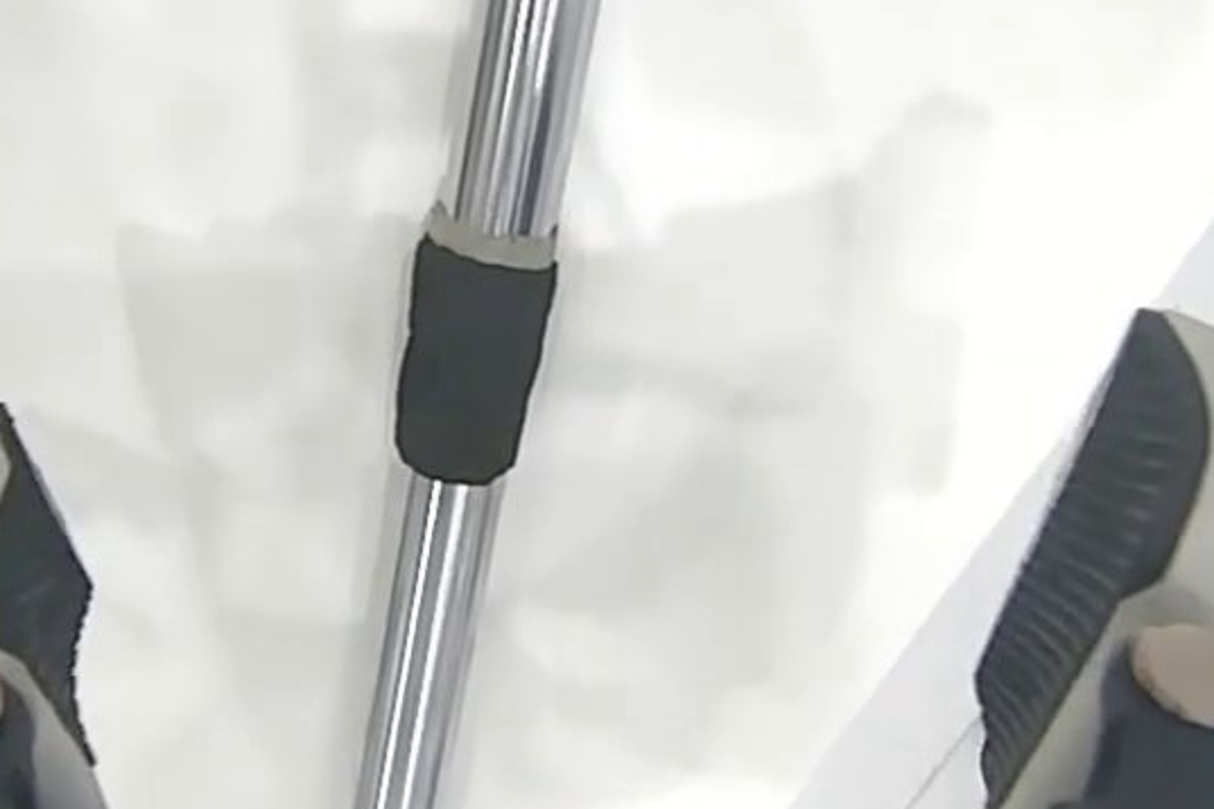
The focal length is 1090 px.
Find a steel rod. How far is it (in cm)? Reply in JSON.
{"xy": [514, 84], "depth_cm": 14.3}
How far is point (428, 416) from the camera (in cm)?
15.4
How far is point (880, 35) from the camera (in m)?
0.15
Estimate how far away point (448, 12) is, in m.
0.15
